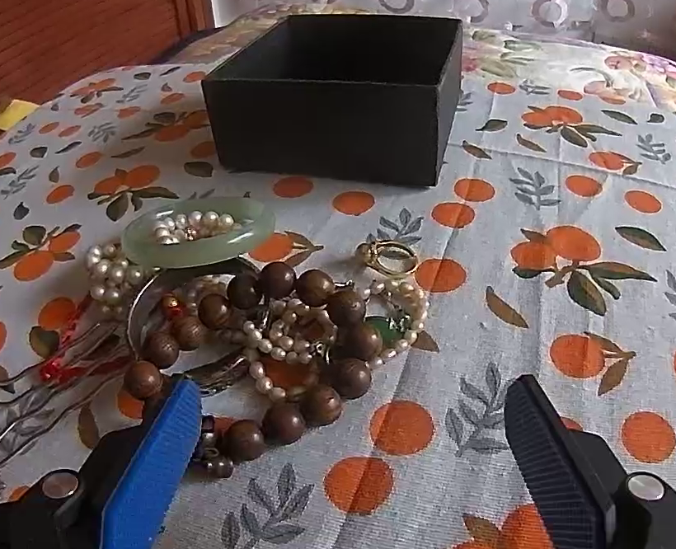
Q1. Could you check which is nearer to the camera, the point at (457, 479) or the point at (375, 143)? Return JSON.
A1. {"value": "point at (457, 479)"}

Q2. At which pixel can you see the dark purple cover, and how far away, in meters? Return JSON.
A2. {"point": null, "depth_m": null}

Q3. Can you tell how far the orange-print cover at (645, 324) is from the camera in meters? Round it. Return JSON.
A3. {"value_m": 0.18}

